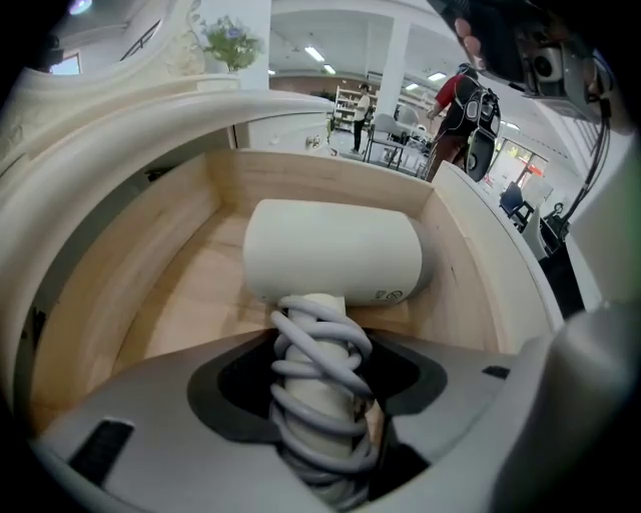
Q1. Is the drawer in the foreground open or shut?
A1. The drawer is open.

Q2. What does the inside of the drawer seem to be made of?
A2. Light-coloured wood

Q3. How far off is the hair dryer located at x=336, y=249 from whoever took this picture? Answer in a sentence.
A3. The z-distance from the camera to the hair dryer located at x=336, y=249 is 86 mm.

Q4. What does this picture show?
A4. A wrist or gripper camera looks into a wooden drawer holding a pale hair dryer with its grey cord wound around the handle, with people and chairs in a bright room behind.

